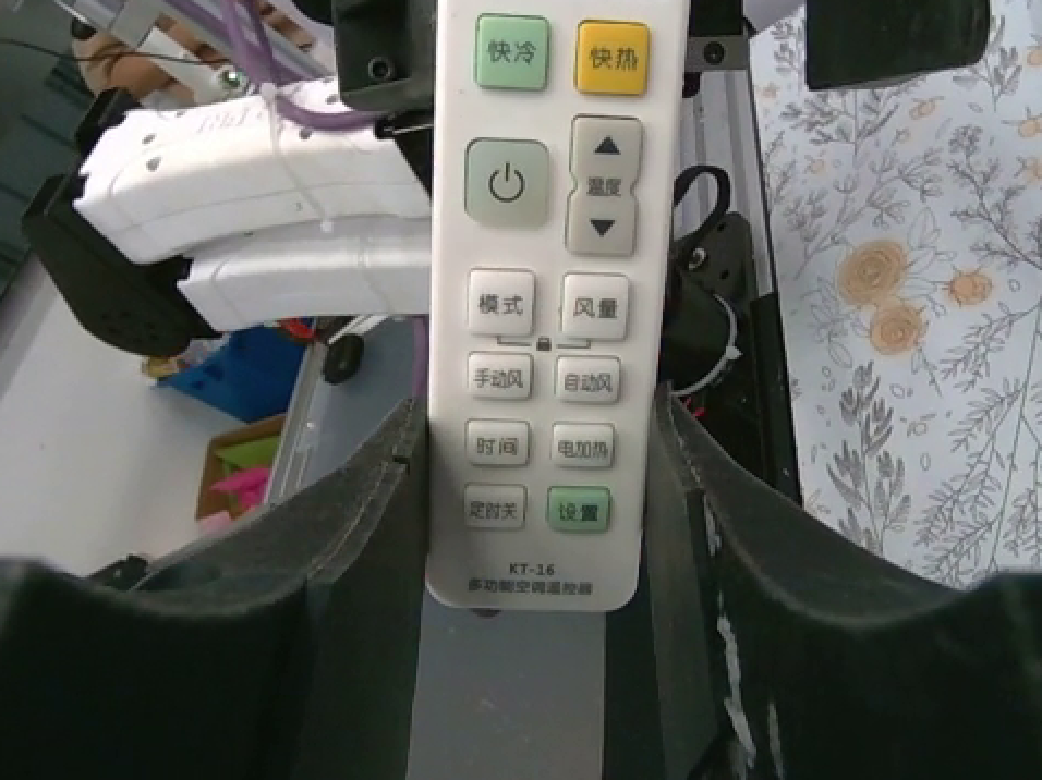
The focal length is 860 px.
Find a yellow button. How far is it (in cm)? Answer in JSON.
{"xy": [613, 57], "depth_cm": 12.1}
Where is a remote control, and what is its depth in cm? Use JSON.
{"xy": [548, 186], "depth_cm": 12.4}
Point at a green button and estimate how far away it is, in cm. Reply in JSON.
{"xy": [513, 53], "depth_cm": 12.0}
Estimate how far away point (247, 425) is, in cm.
237.0
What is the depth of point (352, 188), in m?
0.377
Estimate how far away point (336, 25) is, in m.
0.201
